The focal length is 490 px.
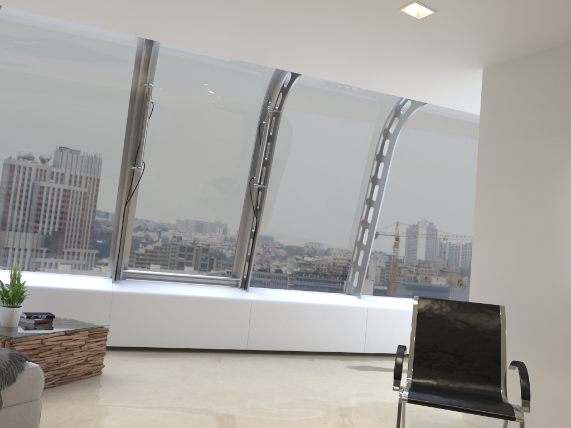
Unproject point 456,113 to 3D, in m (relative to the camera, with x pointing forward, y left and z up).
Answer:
(6.28, -2.18, 1.28)

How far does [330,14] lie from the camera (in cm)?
353

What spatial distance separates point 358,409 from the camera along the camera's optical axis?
396cm

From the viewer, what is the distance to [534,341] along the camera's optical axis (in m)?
3.55

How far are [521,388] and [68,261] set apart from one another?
185 inches

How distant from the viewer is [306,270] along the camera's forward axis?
649 cm

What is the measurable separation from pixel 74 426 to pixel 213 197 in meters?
3.25

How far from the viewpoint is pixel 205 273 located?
6073mm

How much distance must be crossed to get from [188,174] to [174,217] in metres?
0.54

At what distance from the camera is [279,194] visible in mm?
6132

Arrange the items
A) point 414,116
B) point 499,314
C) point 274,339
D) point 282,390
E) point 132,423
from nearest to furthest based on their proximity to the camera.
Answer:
point 132,423 < point 499,314 < point 282,390 < point 274,339 < point 414,116

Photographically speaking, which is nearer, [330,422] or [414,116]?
[330,422]

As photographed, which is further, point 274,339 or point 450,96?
point 274,339

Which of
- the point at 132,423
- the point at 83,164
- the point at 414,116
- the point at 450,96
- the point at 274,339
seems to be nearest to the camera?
the point at 132,423

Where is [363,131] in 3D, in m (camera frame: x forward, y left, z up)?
(6.25, -0.98, 1.05)

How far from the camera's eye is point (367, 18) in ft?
11.6

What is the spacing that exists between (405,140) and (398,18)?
309cm

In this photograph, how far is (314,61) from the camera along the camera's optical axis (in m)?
4.39

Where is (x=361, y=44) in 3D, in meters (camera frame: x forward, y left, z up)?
(3.96, -0.61, 1.36)

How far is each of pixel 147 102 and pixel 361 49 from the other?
233 cm

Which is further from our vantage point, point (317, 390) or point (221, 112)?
point (221, 112)

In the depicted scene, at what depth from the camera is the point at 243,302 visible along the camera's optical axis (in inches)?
225

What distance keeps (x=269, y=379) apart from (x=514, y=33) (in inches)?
139
